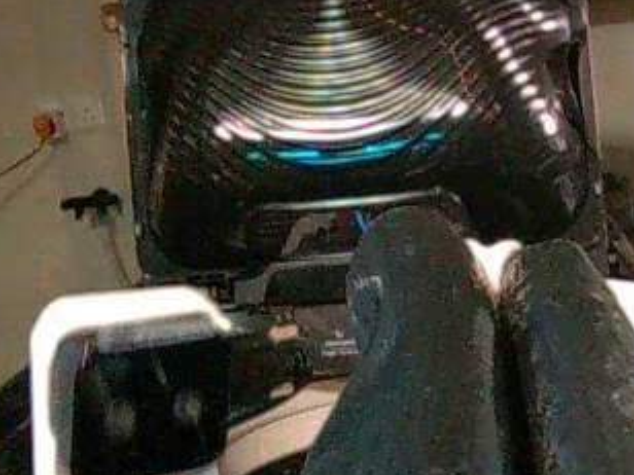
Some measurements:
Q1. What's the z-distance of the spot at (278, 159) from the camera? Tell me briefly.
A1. The estimated depth of the spot at (278, 159) from the camera is 80.7 cm.

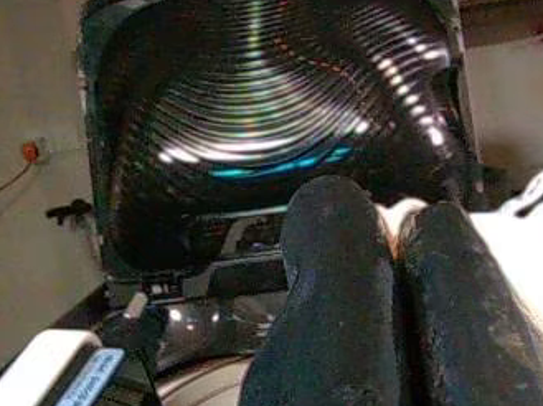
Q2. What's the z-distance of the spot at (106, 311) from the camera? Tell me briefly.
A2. The estimated depth of the spot at (106, 311) from the camera is 86.2 cm.

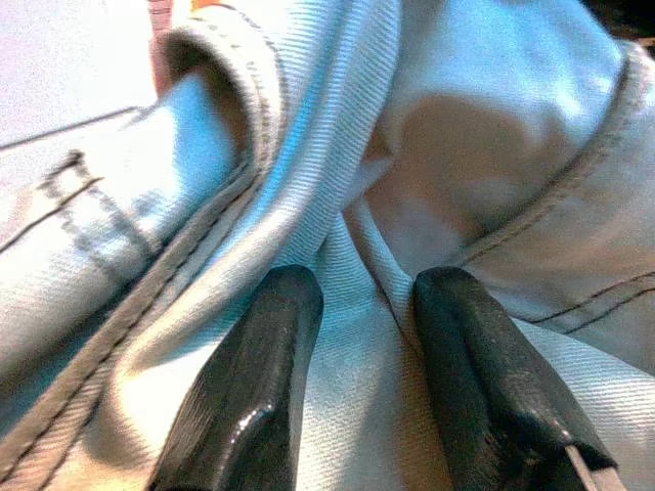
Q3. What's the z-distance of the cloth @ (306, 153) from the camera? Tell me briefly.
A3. The estimated depth of the cloth @ (306, 153) from the camera is 7.4 cm.

